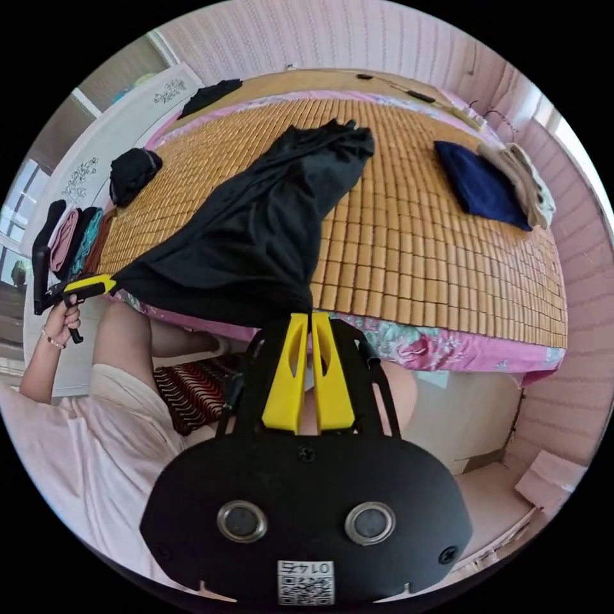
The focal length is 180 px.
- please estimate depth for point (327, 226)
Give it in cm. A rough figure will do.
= 29
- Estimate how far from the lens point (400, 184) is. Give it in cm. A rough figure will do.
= 28
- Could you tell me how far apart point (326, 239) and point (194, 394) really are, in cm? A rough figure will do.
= 41
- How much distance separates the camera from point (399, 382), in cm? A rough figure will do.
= 23
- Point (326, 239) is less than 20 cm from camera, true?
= nope
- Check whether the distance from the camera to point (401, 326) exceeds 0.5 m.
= nope
